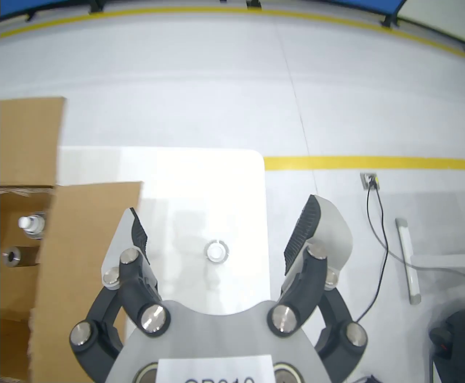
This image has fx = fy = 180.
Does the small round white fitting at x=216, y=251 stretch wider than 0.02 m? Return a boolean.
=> True
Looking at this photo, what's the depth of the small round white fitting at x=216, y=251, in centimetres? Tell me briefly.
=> The camera sees the small round white fitting at x=216, y=251 at a depth of 34 cm.
